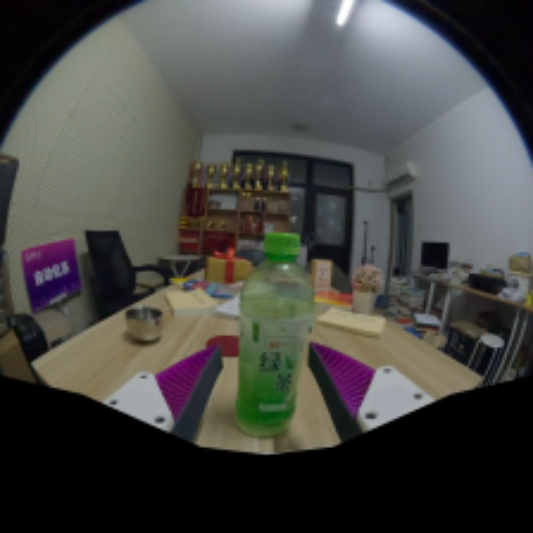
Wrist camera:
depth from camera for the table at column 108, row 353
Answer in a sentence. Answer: The distance from the camera to the table is 25.9 centimetres.
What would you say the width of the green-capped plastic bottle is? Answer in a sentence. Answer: The green-capped plastic bottle measures 4.4 centimetres across.
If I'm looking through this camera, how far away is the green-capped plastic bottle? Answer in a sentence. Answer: Along the camera's viewing axis, the green-capped plastic bottle is 13.0 centimetres out.
